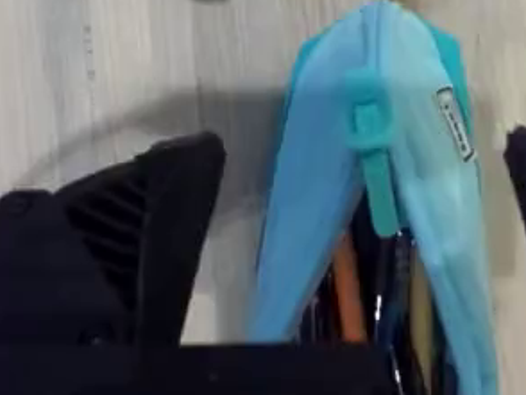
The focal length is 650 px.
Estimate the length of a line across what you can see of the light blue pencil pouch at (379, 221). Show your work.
Physical span ≈ 9.3 cm
Edge pixels: (263, 232), (480, 212)
Span in pixels = √((480 − 263)² + (232 − 212)²) = 218 px
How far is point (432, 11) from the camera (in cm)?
32.3
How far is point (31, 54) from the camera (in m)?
0.298
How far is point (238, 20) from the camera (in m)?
0.310
